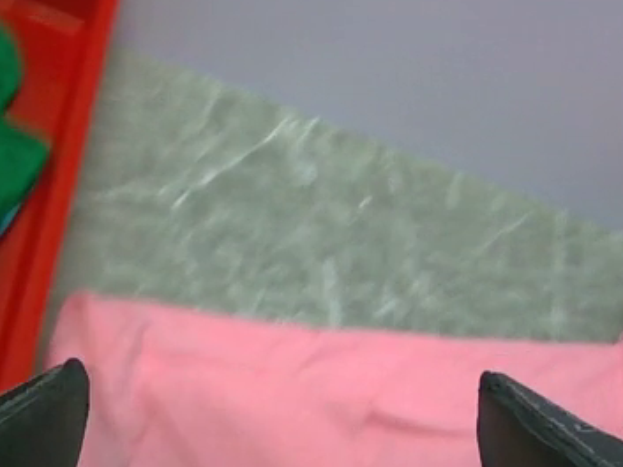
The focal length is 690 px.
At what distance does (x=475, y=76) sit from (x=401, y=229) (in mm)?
161

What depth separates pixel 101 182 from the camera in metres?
0.553

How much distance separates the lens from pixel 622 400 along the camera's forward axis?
70.0cm

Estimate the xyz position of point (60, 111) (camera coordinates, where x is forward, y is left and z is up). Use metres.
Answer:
(0.564, 0.201, 0.097)

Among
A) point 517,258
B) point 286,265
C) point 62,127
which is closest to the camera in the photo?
point 62,127

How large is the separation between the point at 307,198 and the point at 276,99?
0.116 m

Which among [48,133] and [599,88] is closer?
[48,133]

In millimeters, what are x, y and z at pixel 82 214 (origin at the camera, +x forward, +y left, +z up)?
(531, 175, 14)

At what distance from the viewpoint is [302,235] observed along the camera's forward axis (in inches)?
24.44

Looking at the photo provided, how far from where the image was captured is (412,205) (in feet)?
2.327

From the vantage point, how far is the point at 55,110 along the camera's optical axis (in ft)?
1.852

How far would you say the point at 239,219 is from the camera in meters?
0.598

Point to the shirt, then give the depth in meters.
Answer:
[329,459], 0.507 meters

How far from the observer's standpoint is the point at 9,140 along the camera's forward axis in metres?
0.503

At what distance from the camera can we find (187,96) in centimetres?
64.8

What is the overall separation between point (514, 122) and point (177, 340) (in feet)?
1.383

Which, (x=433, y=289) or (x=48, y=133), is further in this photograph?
(x=433, y=289)

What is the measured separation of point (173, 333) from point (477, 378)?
0.287 m
